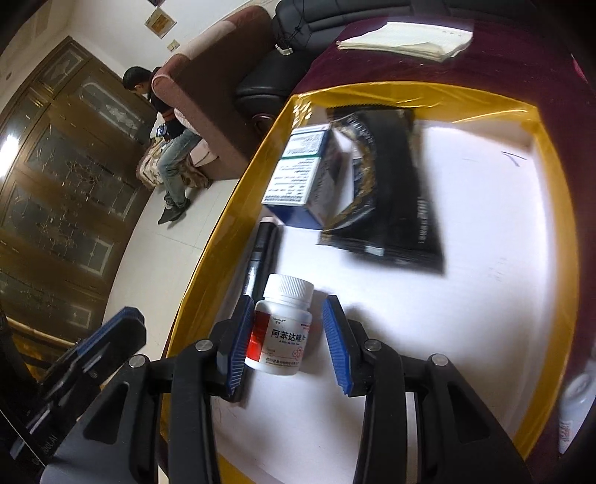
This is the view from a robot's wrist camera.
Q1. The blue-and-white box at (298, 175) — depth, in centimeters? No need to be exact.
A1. 15 centimeters.

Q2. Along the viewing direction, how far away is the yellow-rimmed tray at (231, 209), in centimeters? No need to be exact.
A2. 17 centimeters.

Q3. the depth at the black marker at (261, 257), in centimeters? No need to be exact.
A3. 17 centimeters.

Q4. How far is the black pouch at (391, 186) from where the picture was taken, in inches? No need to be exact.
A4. 5 inches.

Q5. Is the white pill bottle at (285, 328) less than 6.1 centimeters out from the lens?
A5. No.

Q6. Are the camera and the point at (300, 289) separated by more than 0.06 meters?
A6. Yes.

